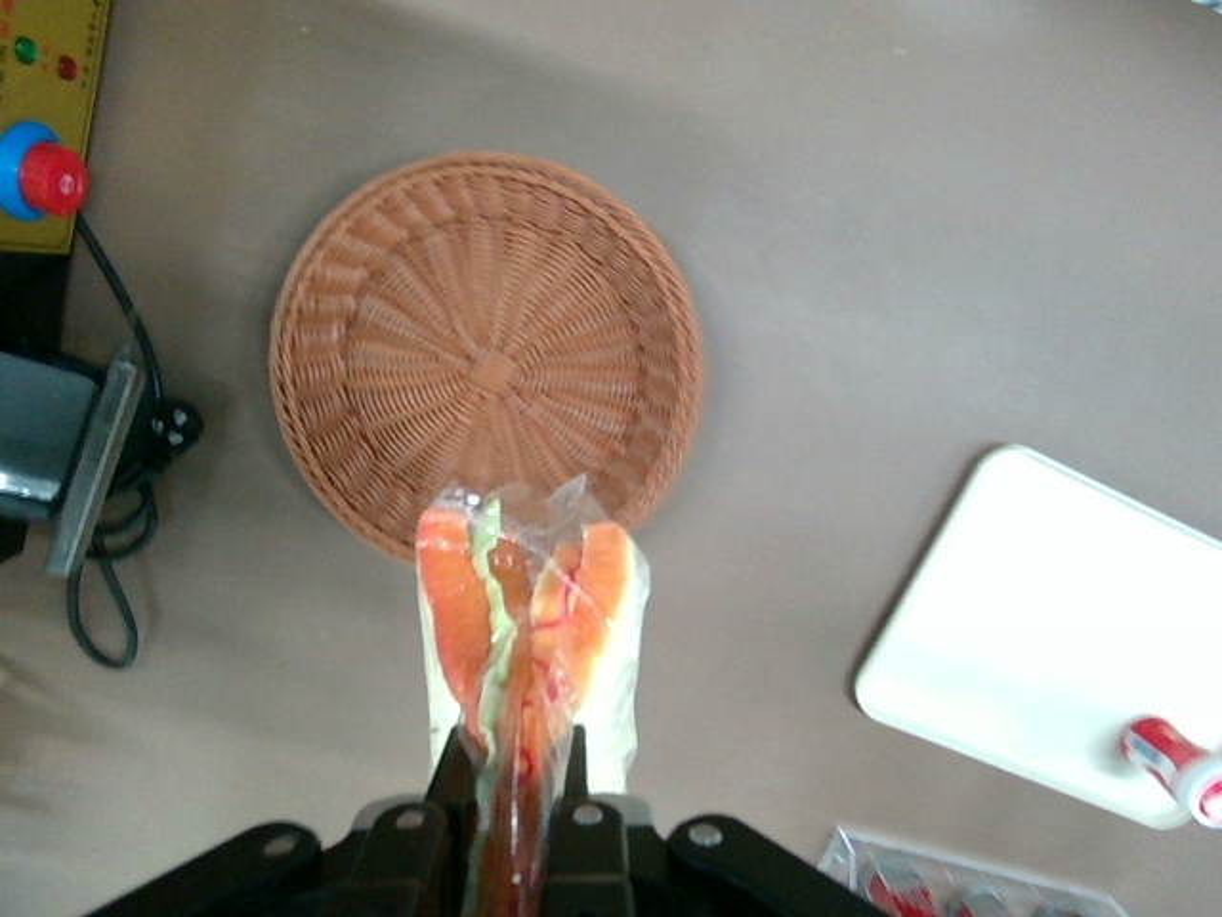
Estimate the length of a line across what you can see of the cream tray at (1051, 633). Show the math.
Physical span ≈ 26.8 cm
Opposite edges: (1010, 772), (1126, 498)
Span in the image = √((1126 - 1010)² + (772 - 498)²) = 298 px
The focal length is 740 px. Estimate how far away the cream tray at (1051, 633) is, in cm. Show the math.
Distance = focal length × physical span / span in the image = 740 × 26.8 / 298 = 66.6 cm
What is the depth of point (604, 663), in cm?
15.6
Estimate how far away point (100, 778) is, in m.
0.61
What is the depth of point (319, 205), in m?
0.52
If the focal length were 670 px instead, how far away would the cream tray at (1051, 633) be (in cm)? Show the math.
Distance = focal length × physical span / span in the image = 670 × 26.8 / 298 = 60.3 cm
